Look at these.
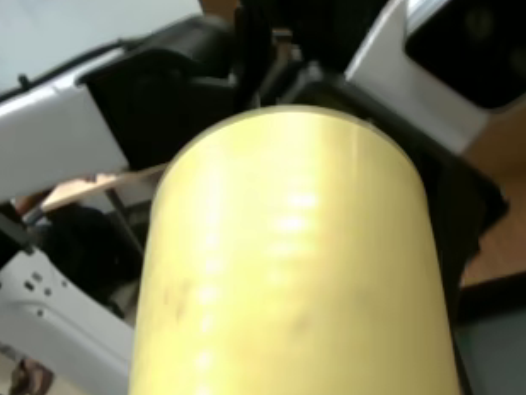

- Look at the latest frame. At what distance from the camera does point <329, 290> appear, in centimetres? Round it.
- Around 9cm.
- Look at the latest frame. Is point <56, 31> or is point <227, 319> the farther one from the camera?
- Point <56, 31>.
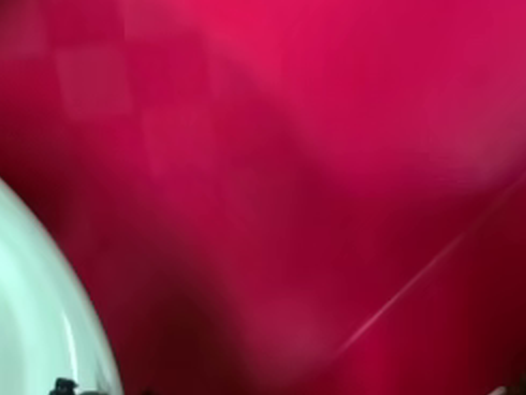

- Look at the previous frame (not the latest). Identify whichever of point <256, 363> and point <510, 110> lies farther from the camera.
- Point <510, 110>.
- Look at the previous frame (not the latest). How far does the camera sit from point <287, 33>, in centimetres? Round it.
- Around 26cm.
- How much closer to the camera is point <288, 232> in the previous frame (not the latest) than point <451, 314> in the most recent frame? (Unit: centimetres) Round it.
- 3cm.
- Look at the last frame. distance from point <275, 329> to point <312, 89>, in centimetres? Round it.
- Around 5cm.
